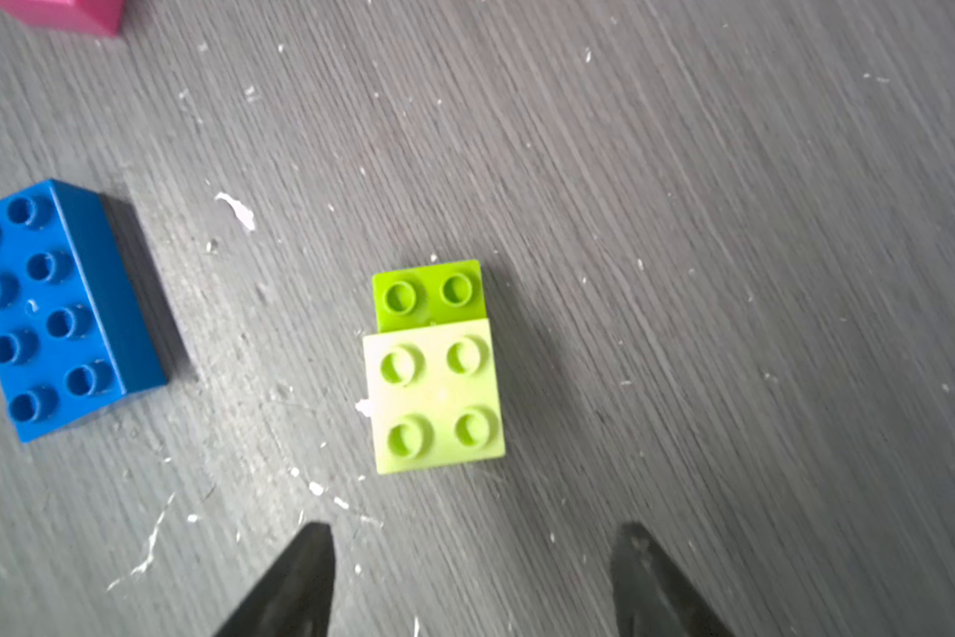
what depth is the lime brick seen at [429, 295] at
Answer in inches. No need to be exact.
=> 6 inches.
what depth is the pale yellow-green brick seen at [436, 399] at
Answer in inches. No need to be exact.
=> 5 inches.
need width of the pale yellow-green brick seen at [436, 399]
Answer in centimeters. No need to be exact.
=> 3 centimeters.
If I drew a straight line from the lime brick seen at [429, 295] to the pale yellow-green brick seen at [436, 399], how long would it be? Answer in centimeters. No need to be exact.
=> 3 centimeters.
